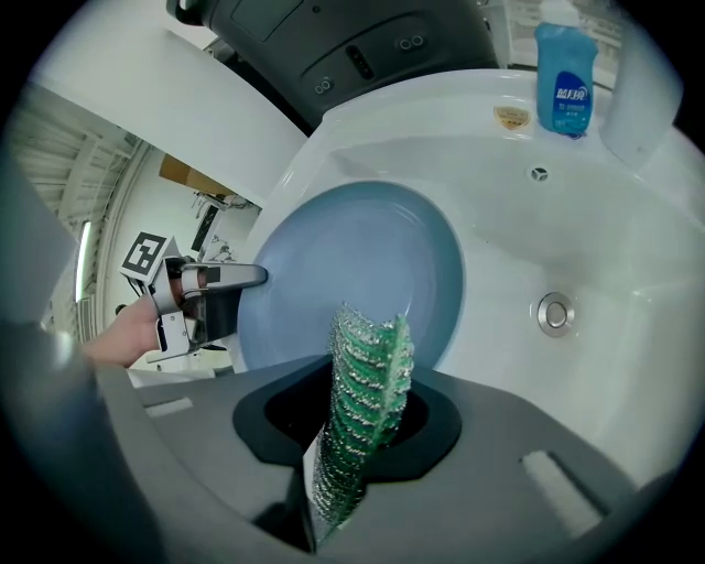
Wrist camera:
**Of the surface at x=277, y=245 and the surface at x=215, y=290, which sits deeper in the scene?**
the surface at x=277, y=245

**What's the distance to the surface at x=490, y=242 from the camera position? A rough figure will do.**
around 7 inches

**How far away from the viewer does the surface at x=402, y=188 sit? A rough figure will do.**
around 6 inches

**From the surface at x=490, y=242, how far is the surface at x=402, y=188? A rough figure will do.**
around 6 inches

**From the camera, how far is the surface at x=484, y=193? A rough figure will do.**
around 6 inches

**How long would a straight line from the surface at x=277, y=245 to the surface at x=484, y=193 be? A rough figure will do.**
around 11 inches

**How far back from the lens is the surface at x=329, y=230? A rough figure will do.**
around 8 inches

